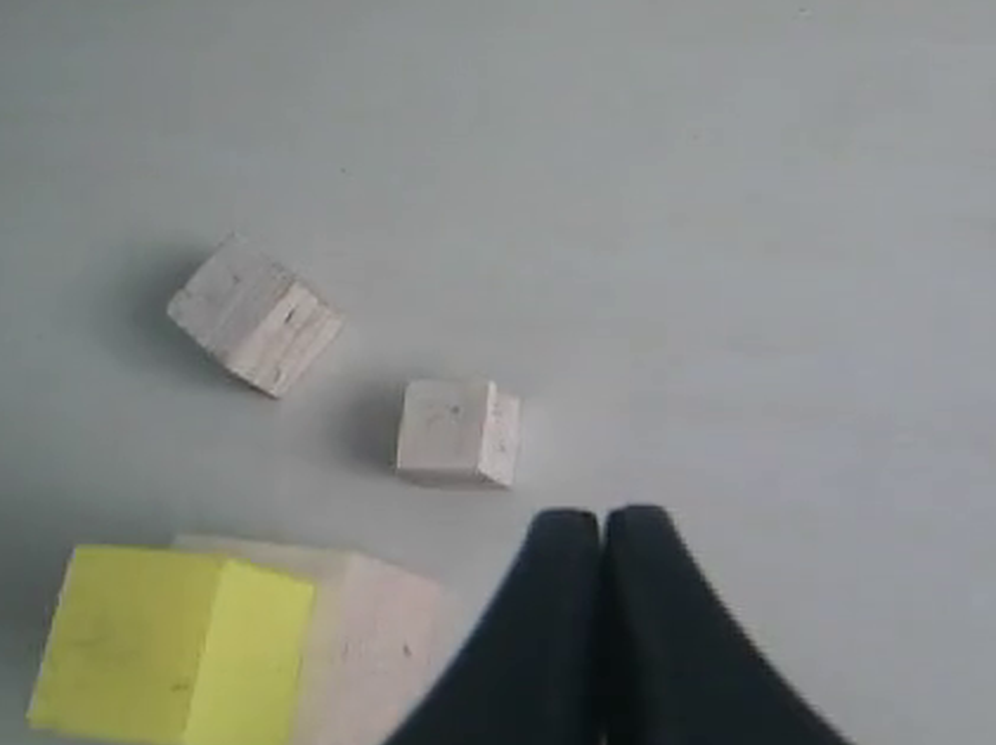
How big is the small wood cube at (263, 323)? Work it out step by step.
Physical size ≈ 6.8 cm
Edge pixels: (199, 267), (310, 363)
Size in pixels = √((310 − 199)² + (363 − 267)²) = 147 px
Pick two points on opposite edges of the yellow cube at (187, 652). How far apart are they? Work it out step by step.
Physical size ≈ 8.1 cm
Edge pixels: (54, 628), (298, 672)
Size in pixels = √((298 − 54)² + (672 − 628)²) = 248 px
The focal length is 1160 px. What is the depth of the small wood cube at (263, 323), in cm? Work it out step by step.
Distance = focal length × physical size / size in pixels = 1160 × 6.8 / 147 = 53.7 cm
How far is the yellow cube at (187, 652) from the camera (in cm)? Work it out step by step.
Distance = focal length × physical size / size in pixels = 1160 × 8.1 / 248 = 37.9 cm
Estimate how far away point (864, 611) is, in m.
0.443
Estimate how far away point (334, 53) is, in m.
0.643
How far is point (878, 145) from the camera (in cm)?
51.7
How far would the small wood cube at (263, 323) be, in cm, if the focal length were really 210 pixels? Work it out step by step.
Distance = focal length × physical size / size in pixels = 210 × 6.8 / 147 = 9.7 cm
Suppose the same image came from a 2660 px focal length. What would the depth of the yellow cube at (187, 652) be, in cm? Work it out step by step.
Distance = focal length × physical size / size in pixels = 2660 × 8.1 / 248 = 86.9 cm
